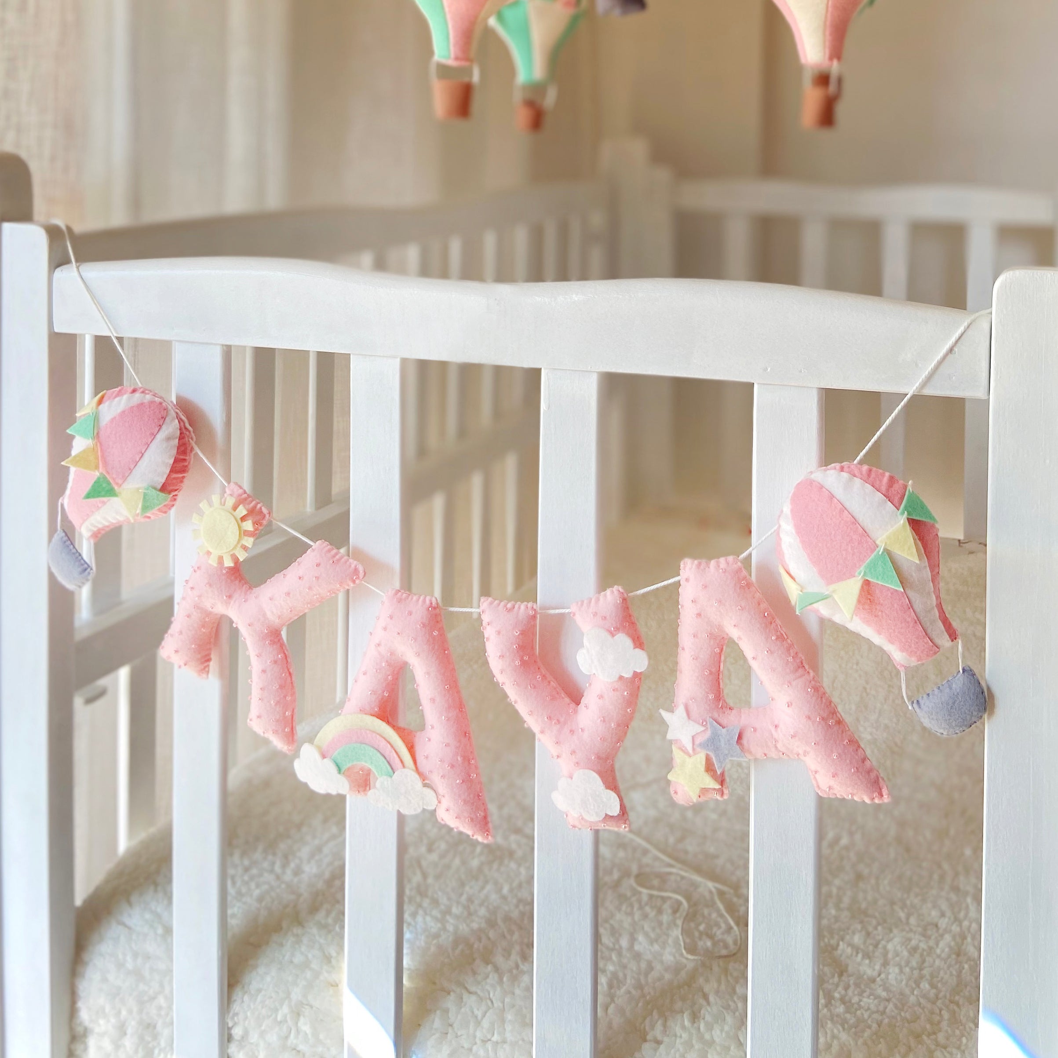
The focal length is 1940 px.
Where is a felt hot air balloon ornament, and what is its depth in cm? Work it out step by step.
Location: (876, 576)
Edge pixels: (811, 474), (969, 726)
Size in pixels = √((969 - 811)² + (726 - 474)²) = 297 px
True size ≈ 16.1 cm
Depth = focal length × true size / size in pixels = 1940 × 16.1 / 297 = 105.2 cm
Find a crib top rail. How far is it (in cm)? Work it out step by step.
Location: (535, 322)
Edge pixels: (53, 290), (986, 353)
Size in pixels = √((986 - 53)² + (353 - 290)²) = 935 px
True size ≈ 54.2 cm
Depth = focal length × true size / size in pixels = 1940 × 54.2 / 935 = 112.5 cm
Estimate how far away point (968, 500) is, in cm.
108.5
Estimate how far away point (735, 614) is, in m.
1.089
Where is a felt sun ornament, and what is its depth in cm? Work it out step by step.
Location: (223, 530)
Edge pixels: (215, 496), (232, 565)
Size in pixels = √((232 - 215)² + (565 - 496)²) = 71 px
True size ≈ 4.3 cm
Depth = focal length × true size / size in pixels = 1940 × 4.3 / 71 = 117.5 cm
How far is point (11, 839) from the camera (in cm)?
132.8
